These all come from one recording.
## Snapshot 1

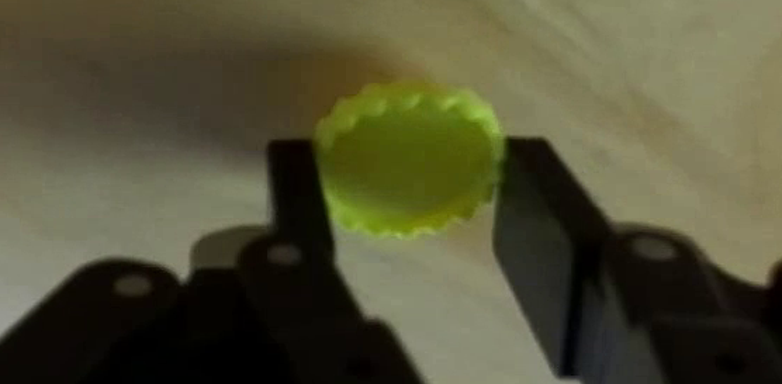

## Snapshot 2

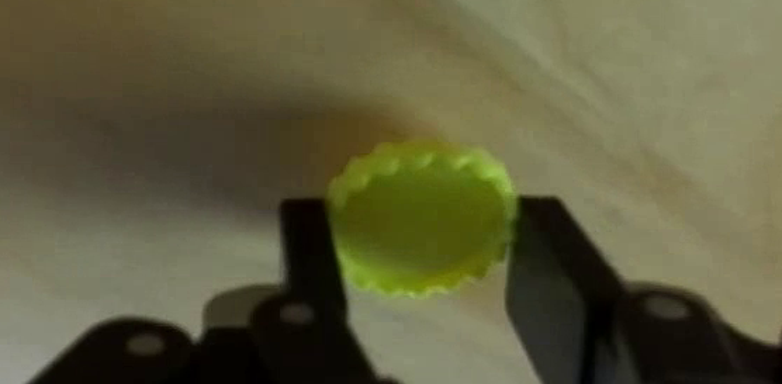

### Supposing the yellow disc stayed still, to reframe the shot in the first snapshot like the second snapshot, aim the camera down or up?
up

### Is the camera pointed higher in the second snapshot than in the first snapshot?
yes

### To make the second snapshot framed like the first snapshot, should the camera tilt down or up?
down

